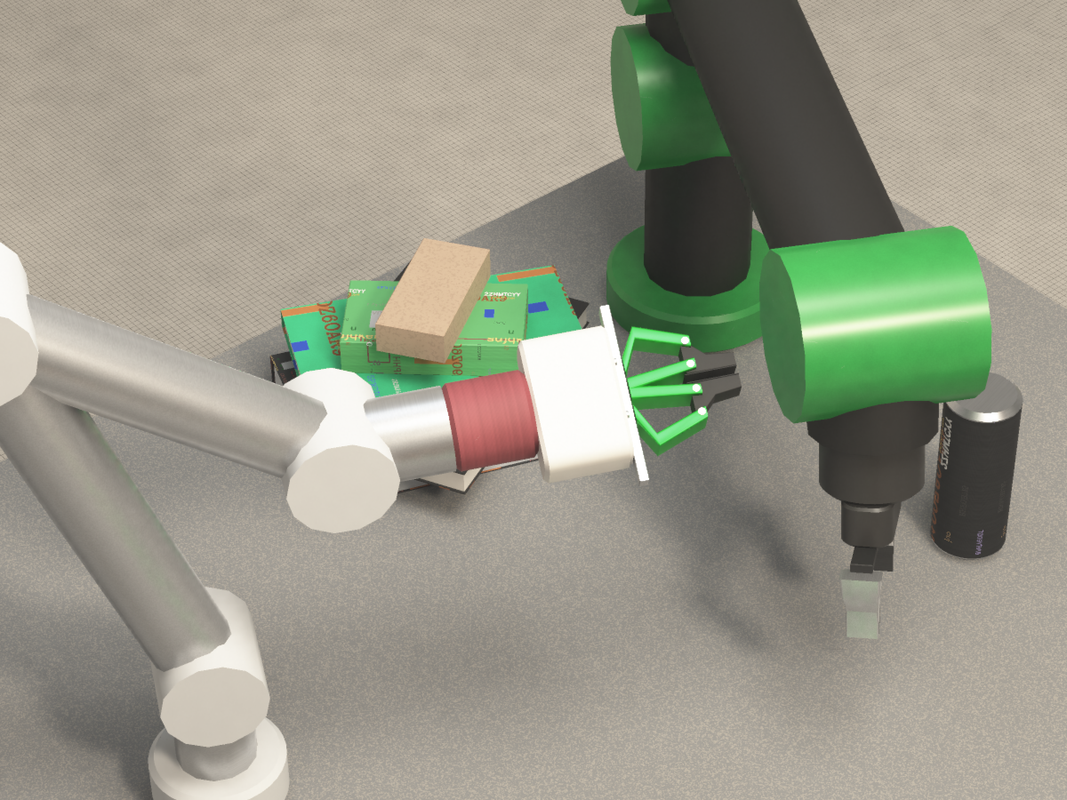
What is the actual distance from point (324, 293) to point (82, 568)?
1749mm

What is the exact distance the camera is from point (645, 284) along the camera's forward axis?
2.23 meters

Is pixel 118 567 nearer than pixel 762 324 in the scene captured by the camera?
Yes

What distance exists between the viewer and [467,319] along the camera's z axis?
6.860 ft

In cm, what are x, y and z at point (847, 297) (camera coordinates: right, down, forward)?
(18.7, -6.1, 172.4)

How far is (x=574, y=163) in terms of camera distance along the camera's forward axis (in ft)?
13.09

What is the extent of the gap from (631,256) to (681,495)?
0.25 metres

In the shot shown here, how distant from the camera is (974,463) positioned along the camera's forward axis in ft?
6.47

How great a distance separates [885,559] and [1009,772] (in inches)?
6.25

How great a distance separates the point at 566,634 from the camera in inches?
77.96

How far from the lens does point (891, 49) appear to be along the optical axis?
4.20 metres

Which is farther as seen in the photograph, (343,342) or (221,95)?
(221,95)

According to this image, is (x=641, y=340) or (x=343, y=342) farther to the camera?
(x=343, y=342)

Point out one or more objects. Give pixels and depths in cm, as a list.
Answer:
- box [433, 300]: 206.9 cm

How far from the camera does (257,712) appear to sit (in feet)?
5.86

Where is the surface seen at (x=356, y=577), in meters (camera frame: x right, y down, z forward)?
(-0.124, 0.124, 2.027)

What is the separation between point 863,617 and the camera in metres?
1.81

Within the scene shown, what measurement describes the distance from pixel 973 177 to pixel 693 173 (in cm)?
187.8
